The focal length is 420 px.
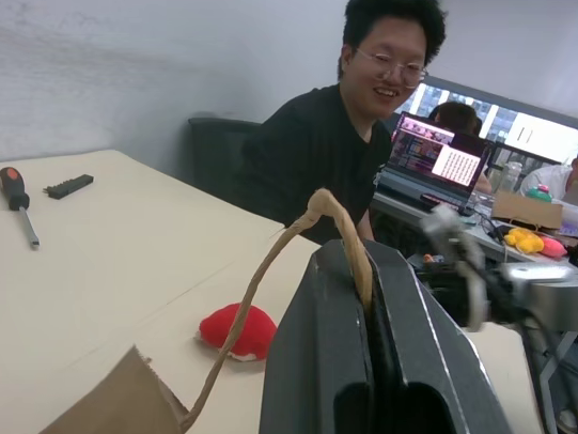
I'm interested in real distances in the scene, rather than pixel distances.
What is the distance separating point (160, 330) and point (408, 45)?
70.2 cm

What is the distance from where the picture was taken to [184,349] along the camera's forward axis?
0.394 m

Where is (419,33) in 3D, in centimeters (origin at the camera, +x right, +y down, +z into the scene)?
(25.6, -36.1, 81.8)

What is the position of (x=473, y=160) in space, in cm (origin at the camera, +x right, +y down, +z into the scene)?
(58.5, -17.7, 131.4)

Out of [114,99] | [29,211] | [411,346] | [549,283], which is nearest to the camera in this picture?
[411,346]

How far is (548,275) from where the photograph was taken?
0.354 m

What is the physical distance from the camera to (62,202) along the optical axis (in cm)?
58.4

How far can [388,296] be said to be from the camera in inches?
2.68

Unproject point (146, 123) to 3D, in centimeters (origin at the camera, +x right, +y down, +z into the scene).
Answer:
(-30.7, -20.2, 91.8)

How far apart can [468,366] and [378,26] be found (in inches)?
34.20

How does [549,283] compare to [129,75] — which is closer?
[549,283]

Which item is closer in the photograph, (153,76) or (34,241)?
(34,241)

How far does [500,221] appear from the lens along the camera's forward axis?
1266mm

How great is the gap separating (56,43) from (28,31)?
0.045 metres

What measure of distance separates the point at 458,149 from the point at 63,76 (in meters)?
1.104

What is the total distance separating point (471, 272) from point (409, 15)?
651mm

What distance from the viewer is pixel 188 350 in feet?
1.293

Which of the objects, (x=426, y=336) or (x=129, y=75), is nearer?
(x=426, y=336)

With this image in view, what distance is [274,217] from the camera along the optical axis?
0.893m

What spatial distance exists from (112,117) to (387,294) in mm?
870

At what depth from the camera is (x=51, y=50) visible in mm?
679

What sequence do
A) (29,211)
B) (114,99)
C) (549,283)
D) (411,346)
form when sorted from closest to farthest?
1. (411,346)
2. (549,283)
3. (29,211)
4. (114,99)

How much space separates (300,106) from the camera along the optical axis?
88.1 cm
